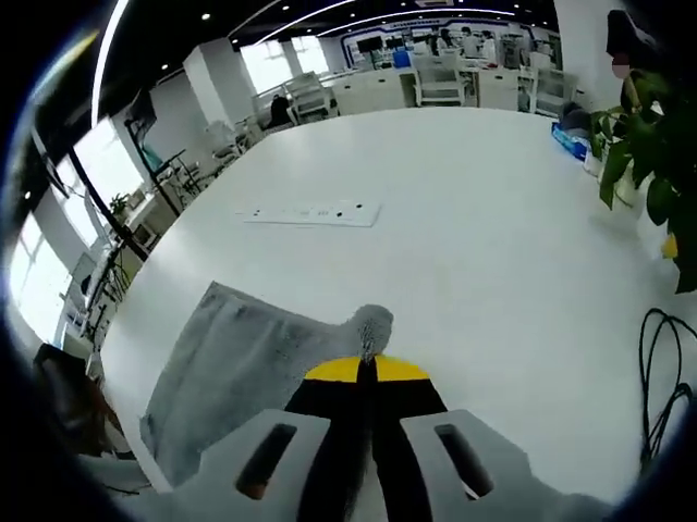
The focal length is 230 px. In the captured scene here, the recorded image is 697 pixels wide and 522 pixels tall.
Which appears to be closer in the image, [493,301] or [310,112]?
[493,301]

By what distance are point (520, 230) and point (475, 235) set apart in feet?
0.223

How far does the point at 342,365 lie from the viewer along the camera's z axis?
99 millimetres

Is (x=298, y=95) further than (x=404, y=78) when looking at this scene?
Yes

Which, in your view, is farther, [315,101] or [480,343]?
[315,101]

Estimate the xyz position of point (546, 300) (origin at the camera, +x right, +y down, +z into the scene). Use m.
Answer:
(0.200, 0.050, 0.184)

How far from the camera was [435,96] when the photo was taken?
1809 millimetres

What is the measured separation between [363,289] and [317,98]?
2.712 metres

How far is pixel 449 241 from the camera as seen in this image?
27.3 centimetres

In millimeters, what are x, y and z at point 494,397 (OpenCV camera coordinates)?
(118, 126, 147)

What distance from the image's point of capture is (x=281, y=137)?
84.2 cm

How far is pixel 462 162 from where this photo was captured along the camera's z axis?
38.4 cm

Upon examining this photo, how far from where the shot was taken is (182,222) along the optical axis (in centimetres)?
59.1

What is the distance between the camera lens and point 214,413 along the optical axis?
7.36 inches

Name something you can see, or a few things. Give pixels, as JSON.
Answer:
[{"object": "plant", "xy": [642, 162]}]

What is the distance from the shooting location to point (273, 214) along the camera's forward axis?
42.1cm

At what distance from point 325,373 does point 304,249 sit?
0.256 m

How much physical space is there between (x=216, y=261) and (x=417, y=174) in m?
0.410
